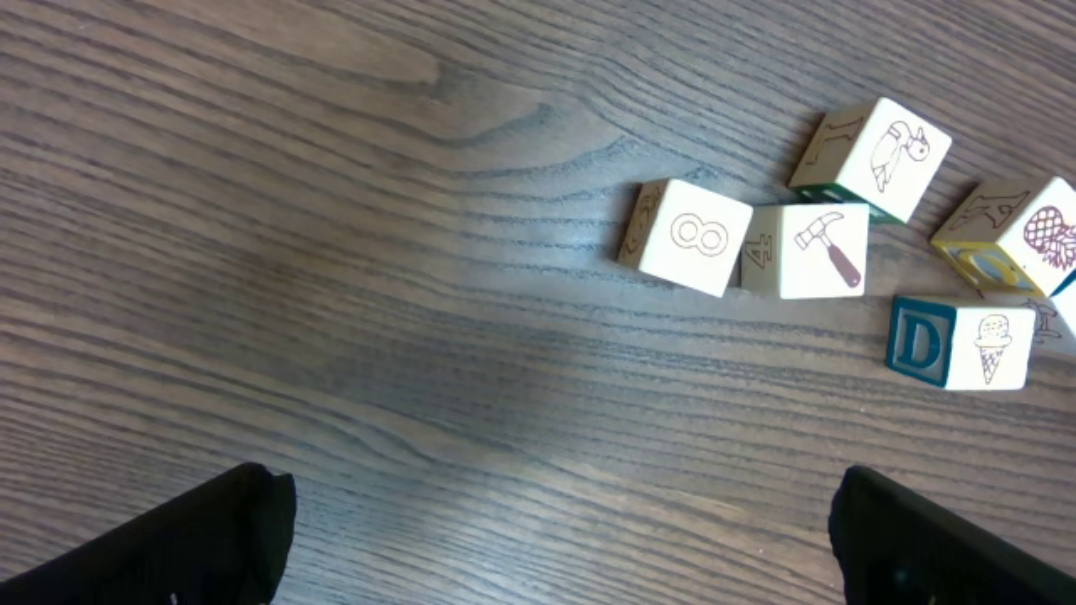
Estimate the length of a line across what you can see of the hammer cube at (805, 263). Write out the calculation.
Actual size ≈ 2.9 cm
Opposite edges: (805, 205), (805, 298)
Apparent size = 298 - 205 = 93 px
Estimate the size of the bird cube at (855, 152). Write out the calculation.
Actual size ≈ 4.0 cm
Opposite edges: (816, 131), (925, 191)
Apparent size = √((925 - 816)² + (191 - 131)²) = 124 px
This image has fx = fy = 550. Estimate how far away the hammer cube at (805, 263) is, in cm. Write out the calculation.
Depth = focal length × actual size / apparent size = 550 × 2.9 / 93 = 17.2 cm
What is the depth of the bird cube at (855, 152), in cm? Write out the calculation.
Depth = focal length × actual size / apparent size = 550 × 4.0 / 124 = 17.7 cm
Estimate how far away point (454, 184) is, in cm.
18.7
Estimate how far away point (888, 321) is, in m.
0.21
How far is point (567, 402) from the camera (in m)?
0.20
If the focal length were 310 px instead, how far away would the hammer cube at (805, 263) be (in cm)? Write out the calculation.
Depth = focal length × actual size / apparent size = 310 × 2.9 / 93 = 9.7 cm
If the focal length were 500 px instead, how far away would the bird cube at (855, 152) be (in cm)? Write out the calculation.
Depth = focal length × actual size / apparent size = 500 × 4.0 / 124 = 16.1 cm
